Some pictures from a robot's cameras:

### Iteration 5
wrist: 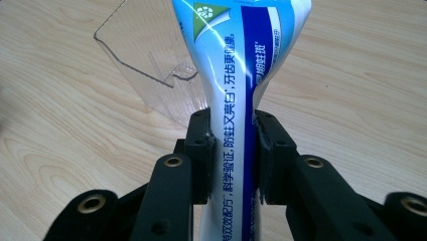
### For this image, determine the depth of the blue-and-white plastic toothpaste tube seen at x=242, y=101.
About 3.3 inches.


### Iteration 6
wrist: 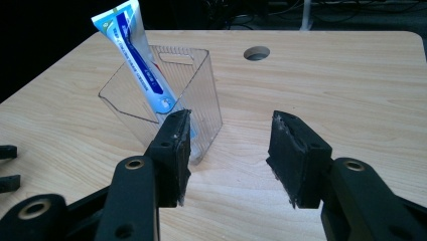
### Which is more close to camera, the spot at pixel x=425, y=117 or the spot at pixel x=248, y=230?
The spot at pixel x=248, y=230.

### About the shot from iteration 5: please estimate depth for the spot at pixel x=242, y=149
About 3.3 inches.

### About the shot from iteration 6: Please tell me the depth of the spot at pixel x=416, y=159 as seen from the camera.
About 9.0 inches.


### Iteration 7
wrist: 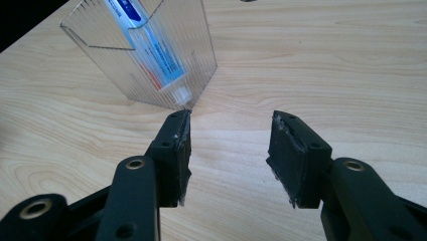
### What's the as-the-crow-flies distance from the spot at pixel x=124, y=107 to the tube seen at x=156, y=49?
About 4.9 inches.

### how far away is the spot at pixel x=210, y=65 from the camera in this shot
About 10.0 inches.

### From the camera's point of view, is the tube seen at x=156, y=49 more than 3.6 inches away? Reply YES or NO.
YES.

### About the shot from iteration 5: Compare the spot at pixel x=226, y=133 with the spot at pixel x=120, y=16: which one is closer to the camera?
The spot at pixel x=226, y=133.

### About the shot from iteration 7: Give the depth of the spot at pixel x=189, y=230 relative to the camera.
About 6.5 inches.

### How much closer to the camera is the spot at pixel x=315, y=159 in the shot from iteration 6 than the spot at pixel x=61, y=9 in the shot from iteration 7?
19.7 inches.

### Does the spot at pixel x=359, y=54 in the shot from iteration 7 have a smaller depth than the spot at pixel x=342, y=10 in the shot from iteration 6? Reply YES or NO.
YES.

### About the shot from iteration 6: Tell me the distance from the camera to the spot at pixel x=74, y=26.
About 33.7 inches.

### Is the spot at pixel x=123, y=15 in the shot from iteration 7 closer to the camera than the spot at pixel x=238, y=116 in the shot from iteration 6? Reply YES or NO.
YES.

